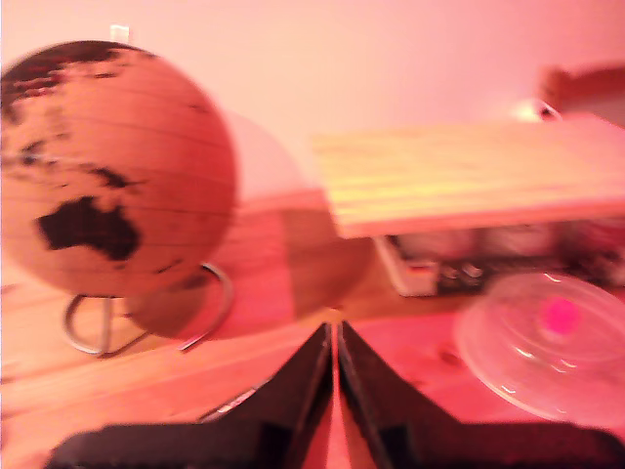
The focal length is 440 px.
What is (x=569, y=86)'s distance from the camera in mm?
848

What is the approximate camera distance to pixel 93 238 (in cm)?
37.4

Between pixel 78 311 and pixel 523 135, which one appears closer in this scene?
pixel 78 311

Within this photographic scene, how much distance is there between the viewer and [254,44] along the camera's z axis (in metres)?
0.677

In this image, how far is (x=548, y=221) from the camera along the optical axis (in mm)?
466

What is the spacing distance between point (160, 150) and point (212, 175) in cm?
5.3

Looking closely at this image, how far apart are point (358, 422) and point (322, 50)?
70.5cm

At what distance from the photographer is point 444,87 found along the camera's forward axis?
2.614ft

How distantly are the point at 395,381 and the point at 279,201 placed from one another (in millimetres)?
737

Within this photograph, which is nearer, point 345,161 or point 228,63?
point 345,161

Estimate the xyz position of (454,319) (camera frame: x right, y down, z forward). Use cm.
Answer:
(15.5, 8.9, 52.3)

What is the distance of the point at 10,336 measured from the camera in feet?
1.701

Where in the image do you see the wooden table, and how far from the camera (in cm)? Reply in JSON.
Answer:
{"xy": [157, 366], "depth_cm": 47.3}

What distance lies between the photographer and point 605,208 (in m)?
0.471

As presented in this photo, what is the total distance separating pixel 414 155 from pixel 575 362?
1.056 feet

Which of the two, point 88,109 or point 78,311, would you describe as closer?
point 88,109

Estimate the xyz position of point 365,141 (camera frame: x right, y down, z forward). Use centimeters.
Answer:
(6.3, -15.5, 66.5)

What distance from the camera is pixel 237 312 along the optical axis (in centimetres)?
54.9
